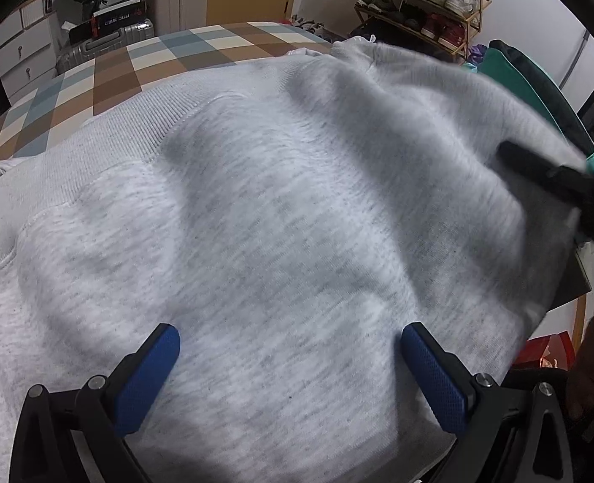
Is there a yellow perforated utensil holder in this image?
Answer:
No
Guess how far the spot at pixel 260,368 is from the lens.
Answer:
9.6 centimetres
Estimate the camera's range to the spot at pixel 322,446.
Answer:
8.1 centimetres
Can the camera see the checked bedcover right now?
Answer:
Yes
